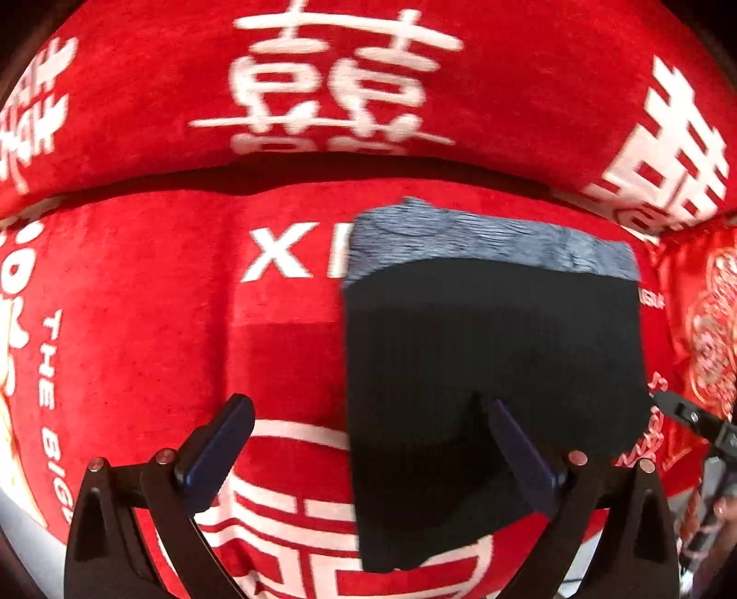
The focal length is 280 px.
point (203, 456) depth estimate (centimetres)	7
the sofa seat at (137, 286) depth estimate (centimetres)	19
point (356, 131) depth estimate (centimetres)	18
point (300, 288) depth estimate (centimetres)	22
